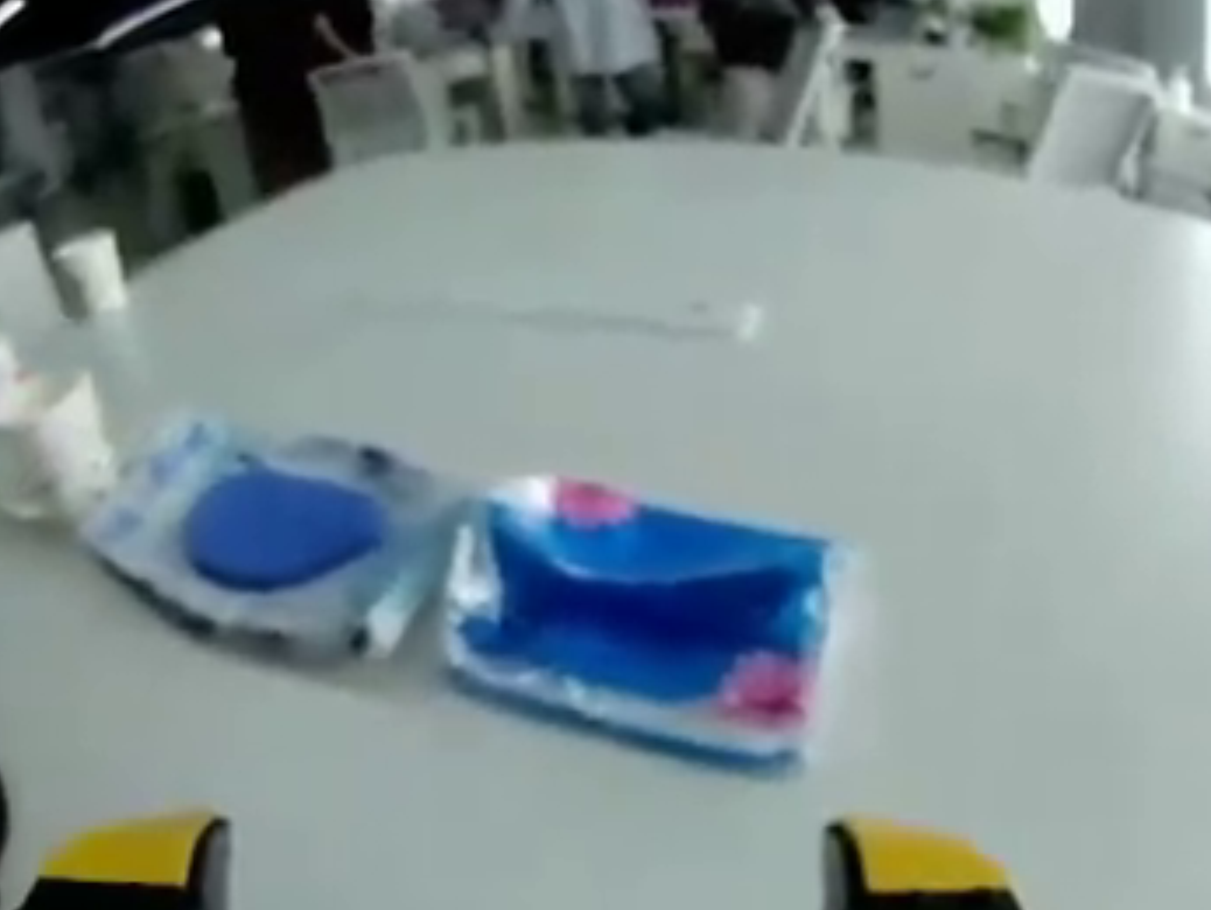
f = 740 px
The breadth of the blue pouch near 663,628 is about 14 centimetres.
